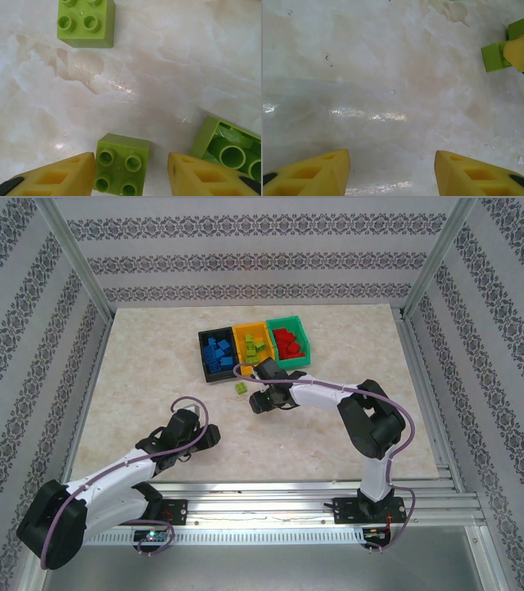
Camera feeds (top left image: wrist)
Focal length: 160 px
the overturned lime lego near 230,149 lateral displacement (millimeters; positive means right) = 58
